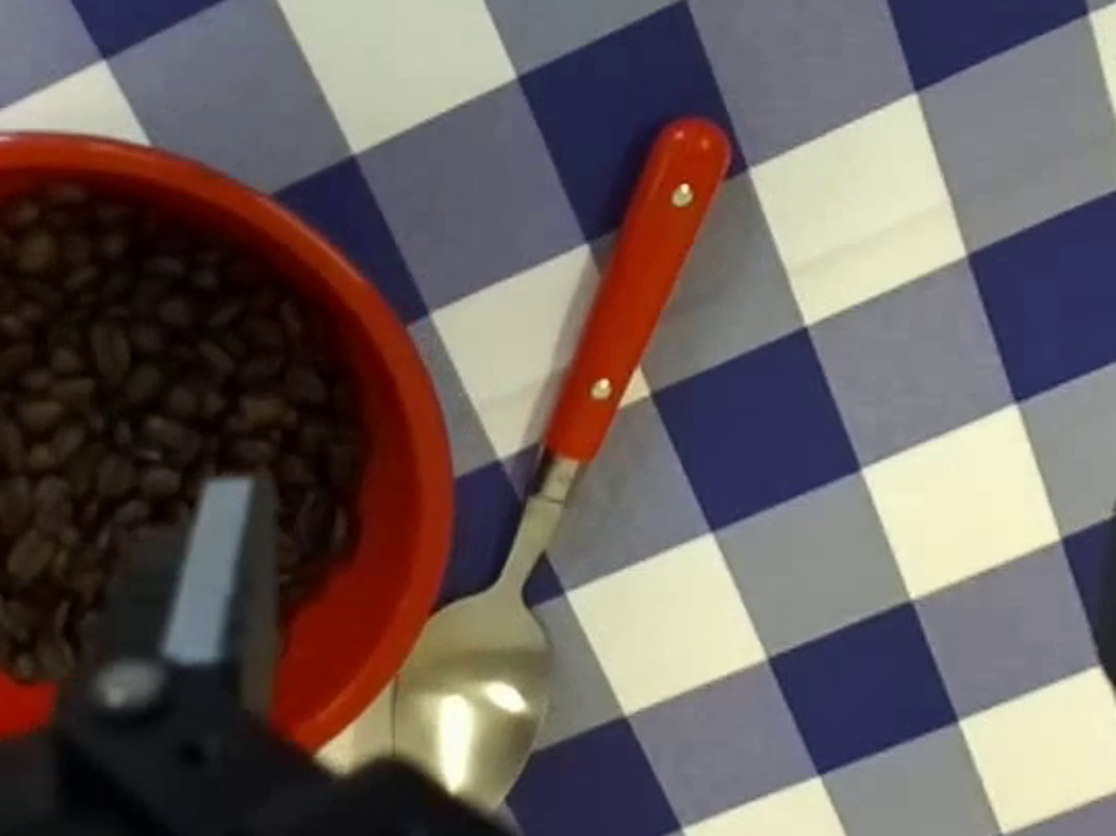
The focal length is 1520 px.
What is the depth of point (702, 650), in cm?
41.3
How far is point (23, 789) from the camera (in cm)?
11.0
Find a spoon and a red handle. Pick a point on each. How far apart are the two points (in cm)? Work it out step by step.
Spoon: at (473, 683), depth ≈ 39.4 cm
Red handle: at (686, 166), depth ≈ 34.9 cm
Offset in the image plane ≈ 13.7 cm
Depth offset = 39.4 - 34.9 = 4.5 cm
Distance = √(offset in the image plane² + depth offset²) = √(13.7² + 4.5²) = 14.4 cm
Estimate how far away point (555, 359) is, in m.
0.38
